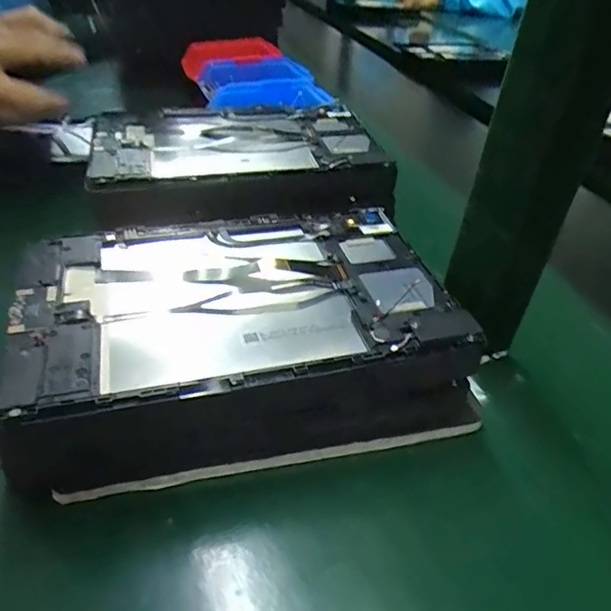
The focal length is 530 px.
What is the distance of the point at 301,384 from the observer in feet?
0.857

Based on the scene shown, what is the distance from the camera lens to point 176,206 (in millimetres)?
420

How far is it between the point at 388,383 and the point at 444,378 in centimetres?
3.6

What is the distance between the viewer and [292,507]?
1.019ft

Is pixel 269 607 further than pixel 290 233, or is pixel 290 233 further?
pixel 290 233

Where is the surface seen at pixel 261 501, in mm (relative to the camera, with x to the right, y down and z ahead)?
(-25, 112, 302)

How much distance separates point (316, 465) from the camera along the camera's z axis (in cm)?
30.0

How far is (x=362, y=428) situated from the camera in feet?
0.966

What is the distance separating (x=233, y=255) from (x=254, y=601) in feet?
0.626

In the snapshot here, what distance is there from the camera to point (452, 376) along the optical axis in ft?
0.961

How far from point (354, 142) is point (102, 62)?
0.288 metres

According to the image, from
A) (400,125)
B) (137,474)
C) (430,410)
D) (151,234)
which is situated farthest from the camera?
(400,125)

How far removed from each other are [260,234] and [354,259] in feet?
0.224

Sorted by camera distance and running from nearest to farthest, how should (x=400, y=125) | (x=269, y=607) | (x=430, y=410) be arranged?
(x=269, y=607) → (x=430, y=410) → (x=400, y=125)

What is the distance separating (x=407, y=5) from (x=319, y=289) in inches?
63.63

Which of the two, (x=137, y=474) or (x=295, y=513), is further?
(x=295, y=513)

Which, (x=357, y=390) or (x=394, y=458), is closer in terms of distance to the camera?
(x=357, y=390)

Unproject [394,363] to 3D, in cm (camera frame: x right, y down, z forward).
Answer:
(4.5, 3.0, 27.0)

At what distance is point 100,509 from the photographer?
0.273m

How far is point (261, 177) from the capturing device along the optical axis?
398 millimetres

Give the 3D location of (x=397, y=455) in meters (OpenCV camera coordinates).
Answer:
(0.055, 0.089, 0.313)

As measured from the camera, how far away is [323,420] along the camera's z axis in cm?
28.1

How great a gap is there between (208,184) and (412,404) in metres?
0.222
